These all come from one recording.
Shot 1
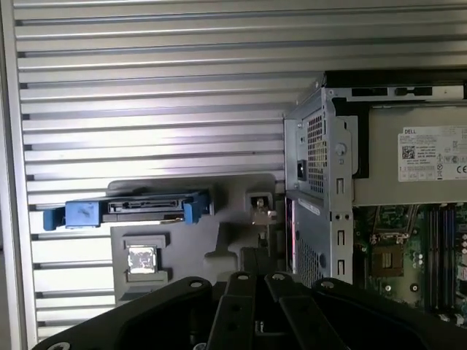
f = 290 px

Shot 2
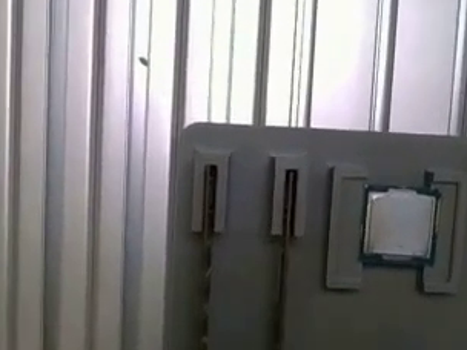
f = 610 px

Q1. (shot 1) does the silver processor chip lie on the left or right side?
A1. left

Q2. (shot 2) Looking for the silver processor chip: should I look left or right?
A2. right

